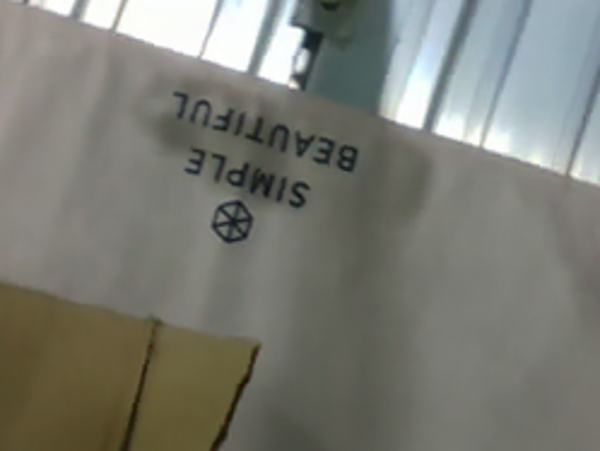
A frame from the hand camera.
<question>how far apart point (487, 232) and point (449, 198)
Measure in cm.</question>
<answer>2.2cm or so.</answer>
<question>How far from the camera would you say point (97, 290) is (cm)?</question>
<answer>45.2cm or so.</answer>
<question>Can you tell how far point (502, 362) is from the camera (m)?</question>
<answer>Maybe 0.462m.</answer>
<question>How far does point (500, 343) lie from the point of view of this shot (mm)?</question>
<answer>That's 463mm.</answer>
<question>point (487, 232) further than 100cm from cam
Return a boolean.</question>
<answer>False</answer>
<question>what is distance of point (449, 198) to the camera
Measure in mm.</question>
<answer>The camera is 469mm from point (449, 198).</answer>
